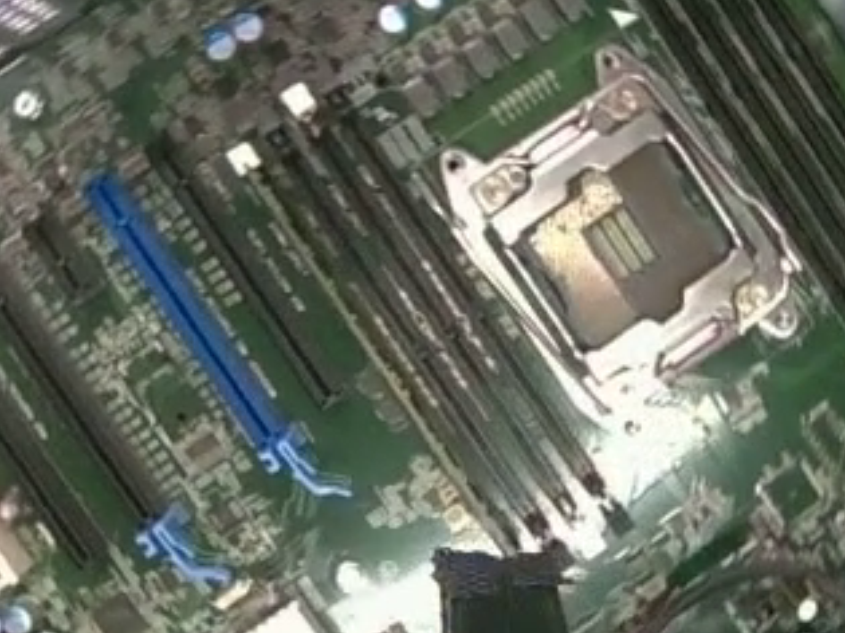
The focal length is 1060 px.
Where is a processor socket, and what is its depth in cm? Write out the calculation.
Pixel: (621, 237)
Endpoints: (539, 132), (711, 351)
Size in pixels = sqrt((711 - 539)**2 + (351 - 132)**2) = 278 px
True size ~ 8.3 cm
Distance = focal length * true size / size in pixels = 1060 * 8.3 / 278 = 31.6 cm
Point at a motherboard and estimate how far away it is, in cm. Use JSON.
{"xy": [470, 210], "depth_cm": 31.3}
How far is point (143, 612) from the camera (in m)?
0.307
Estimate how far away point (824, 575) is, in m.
0.301
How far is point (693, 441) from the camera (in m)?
0.319
